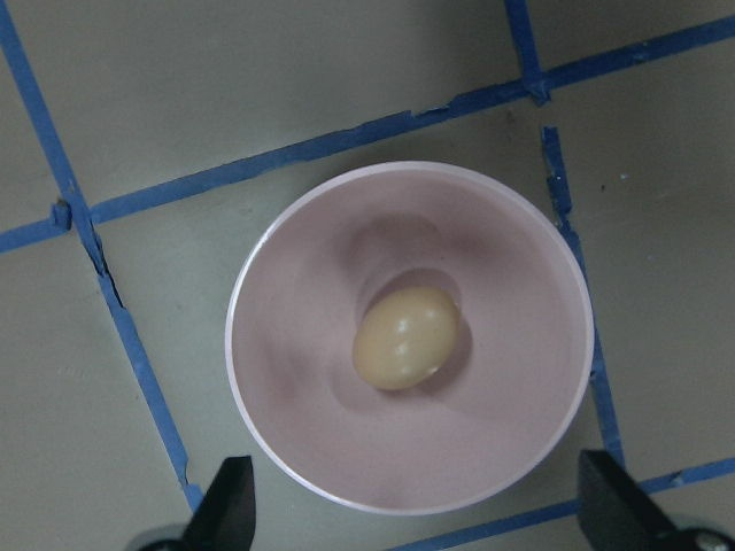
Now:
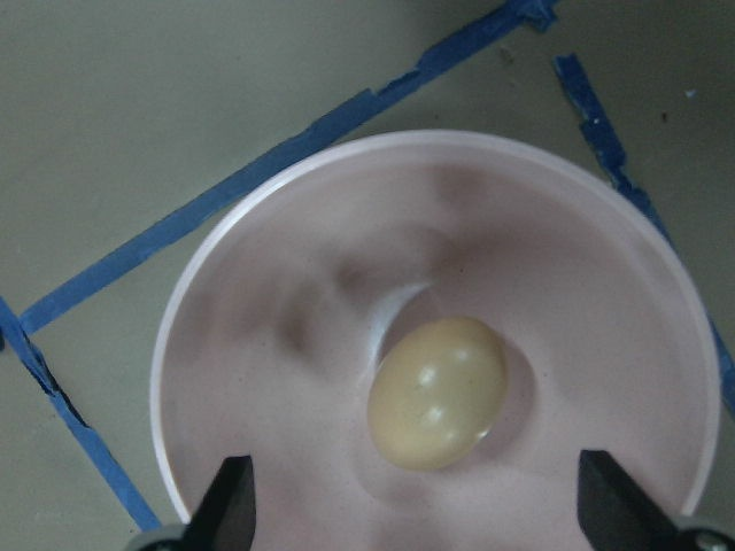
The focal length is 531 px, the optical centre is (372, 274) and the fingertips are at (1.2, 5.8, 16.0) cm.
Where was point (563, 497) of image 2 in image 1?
[474, 429]
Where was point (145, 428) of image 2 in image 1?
[171, 320]
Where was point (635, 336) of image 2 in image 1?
[548, 329]
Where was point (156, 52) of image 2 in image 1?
[255, 36]
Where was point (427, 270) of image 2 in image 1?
[419, 252]
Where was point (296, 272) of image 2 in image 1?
[330, 231]
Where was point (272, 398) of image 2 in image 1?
[288, 317]
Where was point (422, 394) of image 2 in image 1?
[396, 334]
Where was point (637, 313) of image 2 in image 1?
[553, 315]
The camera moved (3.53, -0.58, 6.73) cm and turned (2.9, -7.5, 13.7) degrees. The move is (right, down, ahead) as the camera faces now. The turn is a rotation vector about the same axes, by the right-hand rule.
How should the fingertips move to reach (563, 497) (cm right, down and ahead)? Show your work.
Match in image 1: (474, 429)
Lens distortion: small
Corrected for the turn = (474, 429) rotated by (-2.9, 7.5, -13.7) degrees = (590, 426)
Shift in y = 426 − 497 = -71 px
Pixels from centre = 426 − 274 = 152 px
Depth = (focal length × move down − pixels from centre × move ahead) ÷ shift = (531 × (-0.58) − 152 × 6.73) ÷ (-71) = (-307.98 − 1022.96) ÷ (-71) = -1330.94 ÷ (-71) = 18.7 cm
Right of the camera = (x − centre x) × depth ÷ focal length = (563 − 372) × 18.7 ÷ 531 = 6.7 cm
Down from the camera = (y − centre y) × depth ÷ focal length = (497 − 274) × 18.7 ÷ 531 = 7.9 cm
Offset = (right, down, depth) − fingertips = (6.7, 7.9, 18.7) − (1.2, 5.8, 16.0) = (5.5, 2.1, 2.7) cm
Would closing now pinch that exact spot? no
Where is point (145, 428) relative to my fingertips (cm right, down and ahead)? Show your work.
Match in image 1: (171, 320)
Lens distortion: small
Corrected for the turn = (171, 320) rotated by (-2.9, 7.5, -13.7) degrees = (264, 382)
Shift in x = 264 − 145 = 119 px
Pixels from centre = 264 − 372 = -108 px
Depth = (focal length × move right − pixels from centre × move ahead) ÷ shift = (531 × 3.53 − (-108) × 6.73) ÷ 119 = (1874.43 − (-726.84)) ÷ 119 = 2601.27 ÷ 119 = 21.9 cm
Right of the camera = (x − centre x) × depth ÷ focal length = (145 − 372) × 21.9 ÷ 531 = -9.4 cm
Down from the camera = (y − centre y) × depth ÷ focal length = (428 − 274) × 21.9 ÷ 531 = 6.4 cm
Offset = (right, down, depth) − fingertips = (-9.4, 6.4, 21.9) − (1.2, 5.8, 16.0) = (-10.6, 0.6, 5.9) cm
Would closing now pinch that exact spot? no
